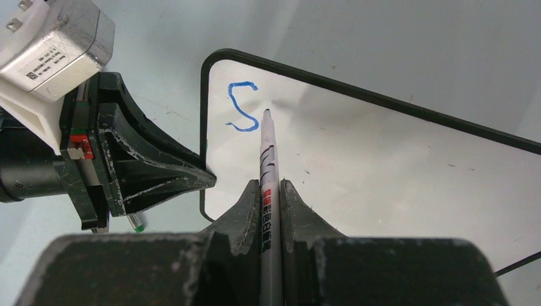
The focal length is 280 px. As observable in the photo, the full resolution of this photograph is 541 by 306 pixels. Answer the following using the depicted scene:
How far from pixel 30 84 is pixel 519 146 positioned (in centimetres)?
27.5

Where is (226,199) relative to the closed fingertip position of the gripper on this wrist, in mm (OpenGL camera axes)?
(-47, -29, -135)

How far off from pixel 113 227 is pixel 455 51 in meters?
0.485

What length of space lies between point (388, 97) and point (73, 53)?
17.3 cm

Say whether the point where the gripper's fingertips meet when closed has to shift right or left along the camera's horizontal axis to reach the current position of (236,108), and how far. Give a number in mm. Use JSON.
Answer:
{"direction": "left", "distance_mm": 26}

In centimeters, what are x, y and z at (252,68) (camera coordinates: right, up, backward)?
(-1.3, 5.6, -17.8)

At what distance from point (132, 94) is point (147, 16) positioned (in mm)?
104

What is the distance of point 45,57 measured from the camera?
0.399 ft

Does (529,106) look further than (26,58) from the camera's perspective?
Yes

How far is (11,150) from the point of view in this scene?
0.532 ft

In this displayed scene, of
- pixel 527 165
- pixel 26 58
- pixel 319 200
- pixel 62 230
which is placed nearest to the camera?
pixel 26 58

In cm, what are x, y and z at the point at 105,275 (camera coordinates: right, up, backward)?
(-1.9, -1.4, -3.1)

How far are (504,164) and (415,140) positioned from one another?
0.199 ft

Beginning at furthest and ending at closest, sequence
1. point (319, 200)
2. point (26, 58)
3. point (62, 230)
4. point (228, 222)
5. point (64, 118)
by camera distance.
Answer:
point (62, 230) → point (319, 200) → point (64, 118) → point (26, 58) → point (228, 222)

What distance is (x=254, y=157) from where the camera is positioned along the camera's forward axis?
0.233m

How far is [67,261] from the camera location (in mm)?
33

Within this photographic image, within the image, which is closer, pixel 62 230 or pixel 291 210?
pixel 291 210

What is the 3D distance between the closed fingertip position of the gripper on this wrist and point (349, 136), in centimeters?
7.9

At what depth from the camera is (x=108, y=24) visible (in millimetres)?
145

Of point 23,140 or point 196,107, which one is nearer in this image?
point 23,140

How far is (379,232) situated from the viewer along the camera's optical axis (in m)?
0.257

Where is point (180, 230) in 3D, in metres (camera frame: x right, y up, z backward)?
(-0.113, -0.093, -0.335)

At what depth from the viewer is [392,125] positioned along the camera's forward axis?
0.183 metres

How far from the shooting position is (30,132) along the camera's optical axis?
165 millimetres

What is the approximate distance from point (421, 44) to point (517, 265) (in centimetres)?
26.4

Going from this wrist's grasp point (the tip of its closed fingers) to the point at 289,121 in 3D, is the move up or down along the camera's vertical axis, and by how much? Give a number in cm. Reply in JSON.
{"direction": "up", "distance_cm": 4.1}

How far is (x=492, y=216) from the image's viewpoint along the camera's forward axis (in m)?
0.212
